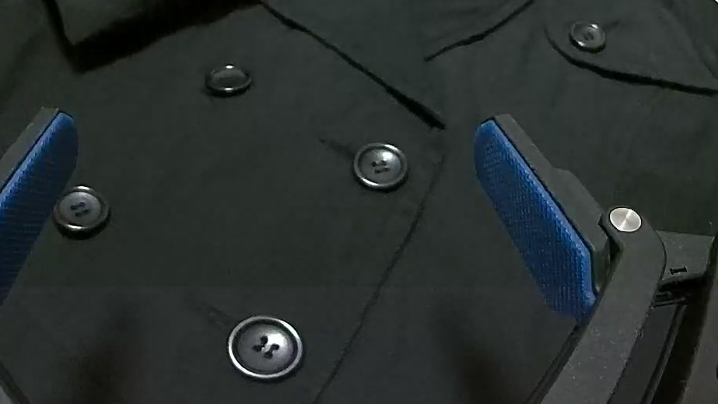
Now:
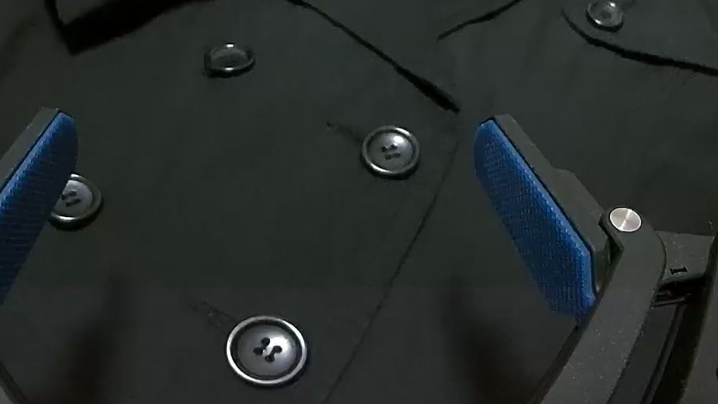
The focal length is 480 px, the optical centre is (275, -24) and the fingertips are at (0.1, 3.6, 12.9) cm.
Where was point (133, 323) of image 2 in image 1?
[138, 324]
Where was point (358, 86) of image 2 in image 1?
[349, 104]
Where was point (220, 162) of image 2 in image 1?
[220, 175]
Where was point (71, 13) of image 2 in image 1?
[78, 34]
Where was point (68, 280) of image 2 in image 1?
[77, 285]
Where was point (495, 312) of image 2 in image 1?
[480, 317]
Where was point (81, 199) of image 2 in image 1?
[89, 210]
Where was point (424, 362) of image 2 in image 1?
[413, 359]
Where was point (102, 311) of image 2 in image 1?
[108, 315]
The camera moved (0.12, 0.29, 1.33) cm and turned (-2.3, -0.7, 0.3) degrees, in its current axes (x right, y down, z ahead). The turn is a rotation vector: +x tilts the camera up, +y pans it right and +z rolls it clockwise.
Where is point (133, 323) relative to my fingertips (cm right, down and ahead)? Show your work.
Match in image 1: (138, 324)
Lens distortion: too large to triangulate
Depth ≈ 11.4 cm
Right of the camera ≈ -4.4 cm
Down from the camera ≈ 10.7 cm
From the fingertips = (right, down, depth) - fingertips = (-4.4, 10.7, 11.4) - (0.1, 3.6, 12.9) = (-4.5, 7.1, -1.5) cm
Between the fingers? no
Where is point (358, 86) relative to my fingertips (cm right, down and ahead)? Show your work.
Match in image 1: (349, 104)
Lens distortion: small
With the camera's turn undone = (349, 104) rotated by (2.3, 0.7, -0.3) degrees = (355, 83)
Parallax in x = 355 - 358 = -3 px, too small to triangulate
Depth ≈ 20.5 cm
Right of the camera = (x - centre x) * depth / focal length = (358 - 275) * 20.5 / 480 = 3.5 cm
Down from the camera = (y - centre y) * depth / focal length = (86 - (-24)) * 20.5 / 480 = 4.7 cm
From the fingertips = (right, down, depth) - fingertips = (3.5, 4.7, 20.5) - (0.1, 3.6, 12.9) = (3.4, 1.1, 7.6) cm
Between the fingers? no
